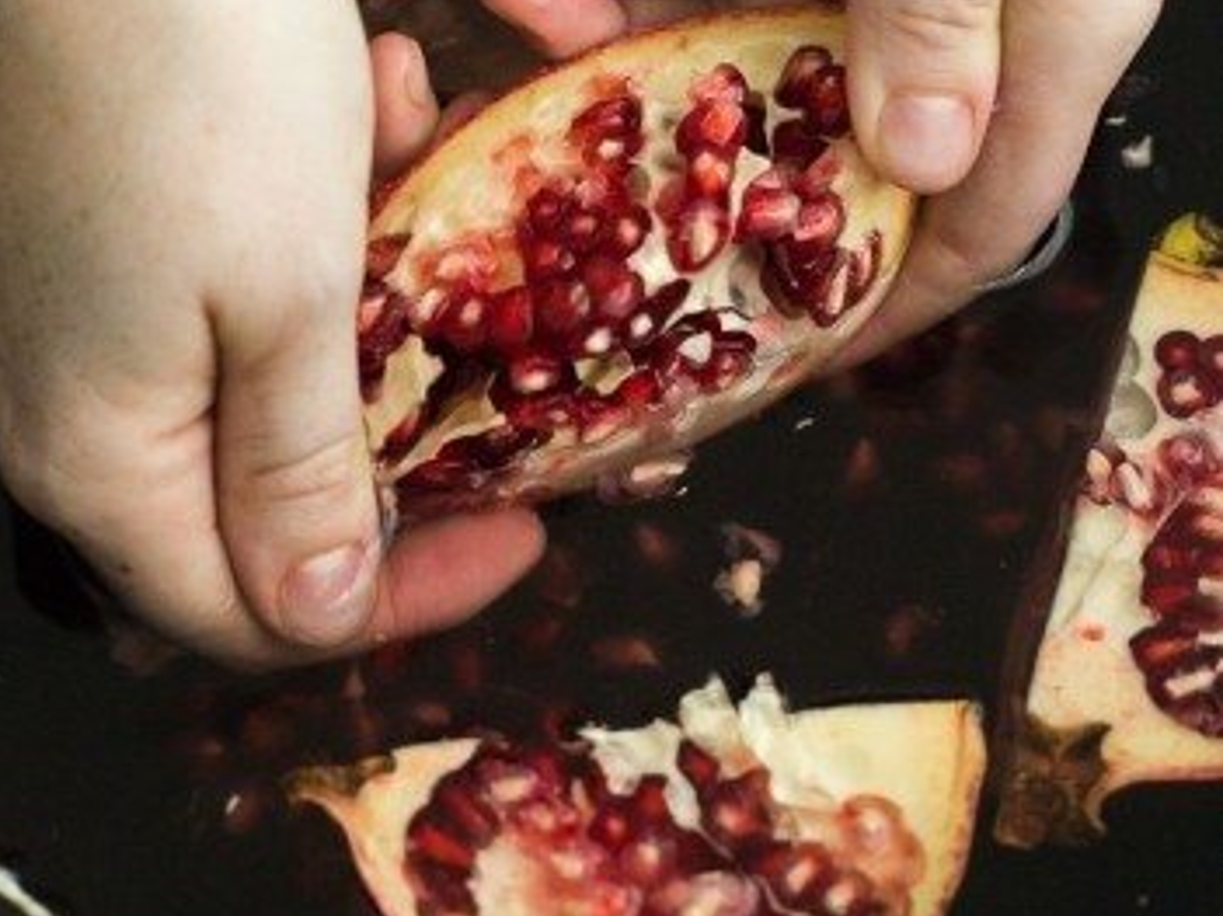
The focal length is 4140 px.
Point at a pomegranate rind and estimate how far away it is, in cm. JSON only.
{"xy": [803, 778], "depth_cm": 61.1}
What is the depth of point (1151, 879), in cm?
60.3
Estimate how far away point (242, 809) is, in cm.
61.2
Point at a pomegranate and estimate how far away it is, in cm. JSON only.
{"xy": [674, 868], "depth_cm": 60.3}
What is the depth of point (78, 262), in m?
0.545
